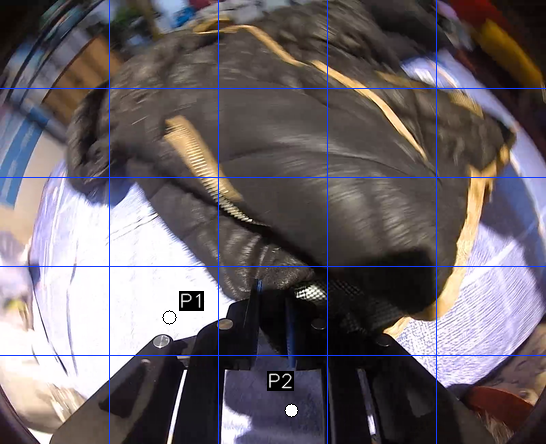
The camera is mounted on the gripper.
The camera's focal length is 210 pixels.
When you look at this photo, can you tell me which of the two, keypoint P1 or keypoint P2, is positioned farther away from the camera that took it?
Keypoint P1
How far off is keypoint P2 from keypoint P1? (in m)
0.133 m
